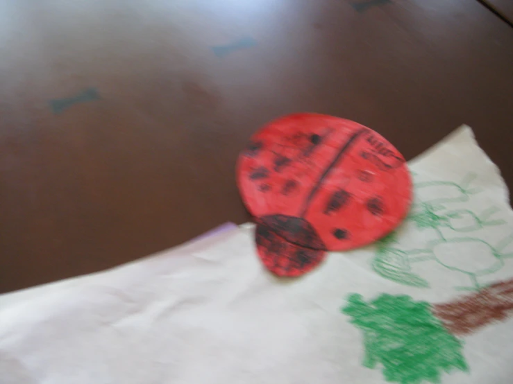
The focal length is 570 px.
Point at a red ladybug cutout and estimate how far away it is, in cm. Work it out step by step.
Position in the image: (321, 188)
Endpoints: (246, 205), (407, 169)
Span in pixels = √((407 − 246)² + (205 − 169)²) = 165 px
Physical span ≈ 13.3 cm
Depth = focal length × physical span ÷ span in pixels = 570 × 13.3 ÷ 165 = 45.9 cm
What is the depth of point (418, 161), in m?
0.48
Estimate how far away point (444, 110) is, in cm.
50.8
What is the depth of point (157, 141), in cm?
47.4
